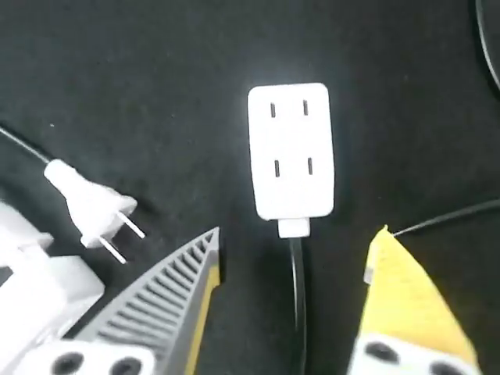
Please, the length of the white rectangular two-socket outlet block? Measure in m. 0.058
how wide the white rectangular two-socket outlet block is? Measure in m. 0.030
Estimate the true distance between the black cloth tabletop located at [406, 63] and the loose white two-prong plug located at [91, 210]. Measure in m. 0.140
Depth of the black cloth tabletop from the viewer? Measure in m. 0.149
